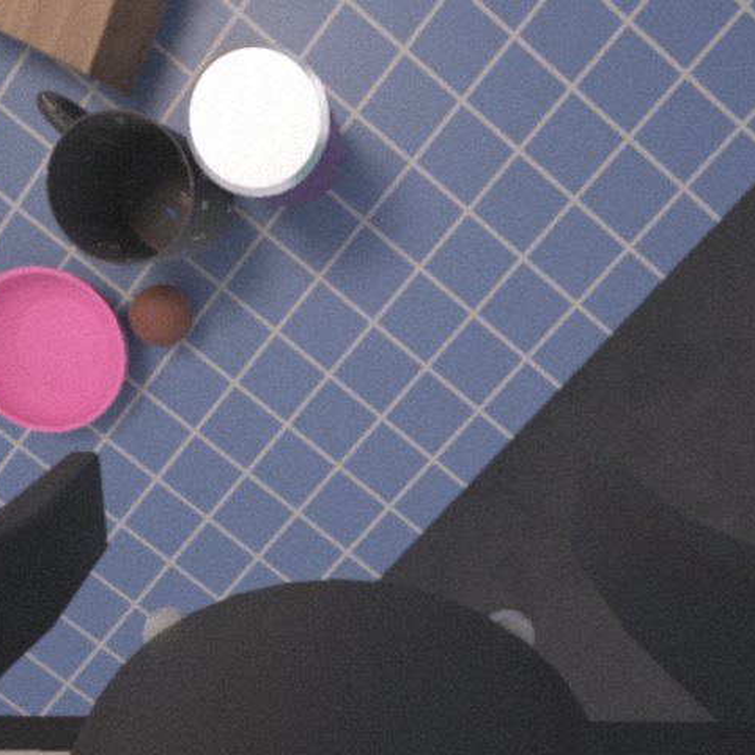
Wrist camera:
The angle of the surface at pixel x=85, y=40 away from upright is 90 deg.
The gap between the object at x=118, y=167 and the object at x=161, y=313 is 1.6 centimeters.
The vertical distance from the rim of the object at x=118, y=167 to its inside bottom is 9.4 centimeters.
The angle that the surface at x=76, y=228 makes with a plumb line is 0 deg.
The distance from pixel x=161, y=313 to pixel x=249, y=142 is 14.2 centimeters.
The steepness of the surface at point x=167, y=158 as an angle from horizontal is 0 deg.
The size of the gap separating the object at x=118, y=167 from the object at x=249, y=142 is 0.8 centimeters.
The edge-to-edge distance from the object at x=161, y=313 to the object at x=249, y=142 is 7.7 centimeters.
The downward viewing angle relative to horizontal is 78 deg.
